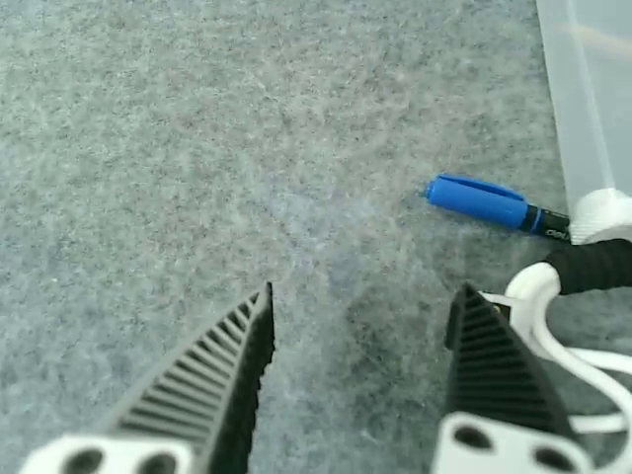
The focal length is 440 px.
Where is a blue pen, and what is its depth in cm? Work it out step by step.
Pixel: (483, 203)
Edge pixels: (495, 223), (505, 188)
Size in pixels = √((505 - 495)² + (223 - 188)²) = 36 px
Real size ≈ 1.5 cm
Distance = focal length · real size / size in pixels = 440 · 1.5 / 36 = 18.3 cm
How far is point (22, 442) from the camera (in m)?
0.167
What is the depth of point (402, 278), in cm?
17.6
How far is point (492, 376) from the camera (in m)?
0.093
